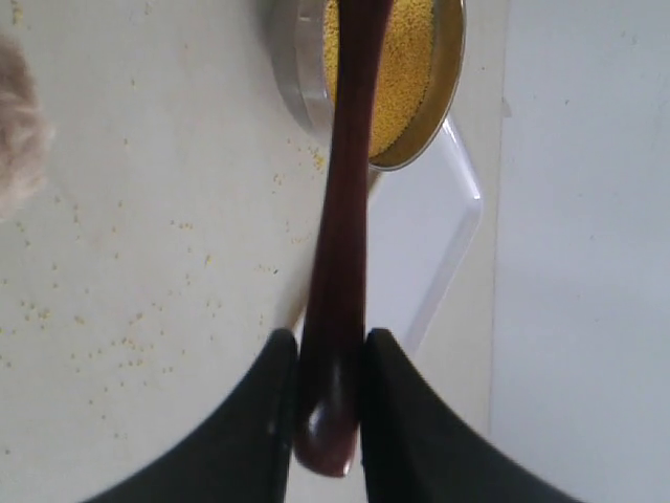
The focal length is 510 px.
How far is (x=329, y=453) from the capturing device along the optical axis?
10.4 centimetres

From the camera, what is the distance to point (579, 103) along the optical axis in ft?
1.661

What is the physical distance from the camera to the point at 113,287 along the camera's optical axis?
0.854ft

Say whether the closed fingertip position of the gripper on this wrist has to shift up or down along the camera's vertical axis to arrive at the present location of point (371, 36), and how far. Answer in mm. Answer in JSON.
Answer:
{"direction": "up", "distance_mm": 73}

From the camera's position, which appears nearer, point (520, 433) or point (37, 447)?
point (37, 447)

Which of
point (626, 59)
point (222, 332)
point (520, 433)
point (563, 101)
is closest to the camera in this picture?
point (222, 332)

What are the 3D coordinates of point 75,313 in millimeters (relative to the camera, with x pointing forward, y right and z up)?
(248, -123, -40)

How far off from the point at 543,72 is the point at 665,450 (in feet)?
1.483

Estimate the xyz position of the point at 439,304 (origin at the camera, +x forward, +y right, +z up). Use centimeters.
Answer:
(53.3, 10.9, -7.7)

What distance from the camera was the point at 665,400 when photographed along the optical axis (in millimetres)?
573

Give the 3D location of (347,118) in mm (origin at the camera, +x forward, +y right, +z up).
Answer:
(108, 3, 23)

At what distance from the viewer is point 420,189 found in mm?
469

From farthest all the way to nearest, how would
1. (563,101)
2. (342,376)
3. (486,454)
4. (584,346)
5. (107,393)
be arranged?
(584,346) > (563,101) > (107,393) > (342,376) > (486,454)

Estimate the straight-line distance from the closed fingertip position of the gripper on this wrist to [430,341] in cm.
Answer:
46.4

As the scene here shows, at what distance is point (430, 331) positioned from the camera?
21.94 inches

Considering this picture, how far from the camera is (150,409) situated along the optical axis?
0.968 ft

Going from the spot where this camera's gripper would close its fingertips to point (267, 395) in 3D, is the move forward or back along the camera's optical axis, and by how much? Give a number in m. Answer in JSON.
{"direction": "back", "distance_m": 0.034}

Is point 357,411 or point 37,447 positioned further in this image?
point 37,447

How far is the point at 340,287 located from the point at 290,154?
238 mm

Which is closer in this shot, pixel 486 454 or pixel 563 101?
pixel 486 454

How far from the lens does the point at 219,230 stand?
303 mm

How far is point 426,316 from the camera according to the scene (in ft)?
1.730

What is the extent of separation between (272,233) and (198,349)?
85mm

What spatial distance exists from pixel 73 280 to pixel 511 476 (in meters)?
0.229

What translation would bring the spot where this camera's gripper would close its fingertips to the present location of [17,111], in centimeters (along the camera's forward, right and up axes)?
(0.8, -7.7, 6.1)

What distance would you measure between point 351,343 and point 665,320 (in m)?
0.553

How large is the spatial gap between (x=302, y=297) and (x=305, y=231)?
0.164 ft
